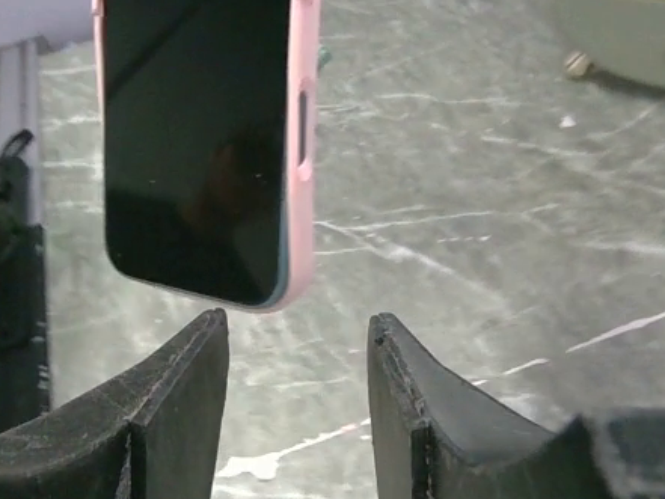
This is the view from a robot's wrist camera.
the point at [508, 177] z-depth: 19.8 in
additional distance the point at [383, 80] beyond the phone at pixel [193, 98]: 16.0 in
